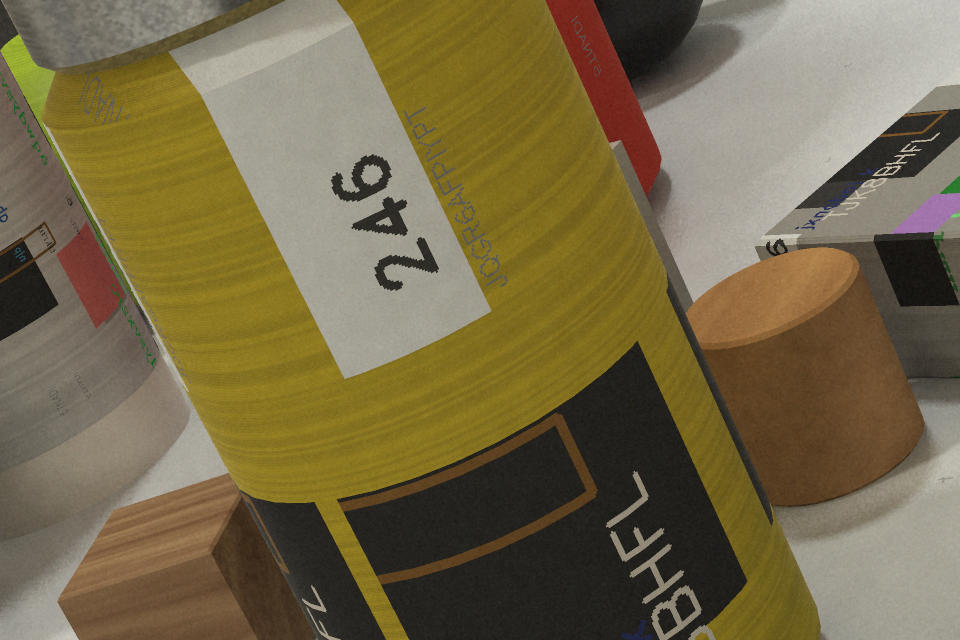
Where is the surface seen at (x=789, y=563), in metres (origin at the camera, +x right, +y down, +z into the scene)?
(0.041, 0.033, 0.333)

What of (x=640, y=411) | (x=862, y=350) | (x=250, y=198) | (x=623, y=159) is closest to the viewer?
(x=250, y=198)

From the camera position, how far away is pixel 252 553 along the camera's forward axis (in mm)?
405

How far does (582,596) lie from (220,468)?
0.693 feet

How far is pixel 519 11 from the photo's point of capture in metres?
0.299

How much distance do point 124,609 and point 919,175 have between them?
147 millimetres

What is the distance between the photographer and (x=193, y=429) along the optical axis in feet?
1.757

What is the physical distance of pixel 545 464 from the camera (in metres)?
0.301

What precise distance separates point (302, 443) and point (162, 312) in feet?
0.078

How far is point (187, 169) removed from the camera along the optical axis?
0.945 feet

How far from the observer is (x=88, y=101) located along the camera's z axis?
29.4cm

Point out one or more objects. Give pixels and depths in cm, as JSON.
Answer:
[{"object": "cylinder", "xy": [808, 375], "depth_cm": 37.4}]

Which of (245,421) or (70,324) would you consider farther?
(70,324)

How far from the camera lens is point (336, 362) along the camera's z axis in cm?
29.5

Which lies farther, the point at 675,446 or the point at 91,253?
the point at 91,253

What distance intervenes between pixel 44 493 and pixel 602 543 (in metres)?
0.237

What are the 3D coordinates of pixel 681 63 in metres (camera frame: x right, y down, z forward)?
(0.050, -0.064, 0.622)

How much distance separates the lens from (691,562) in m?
0.313
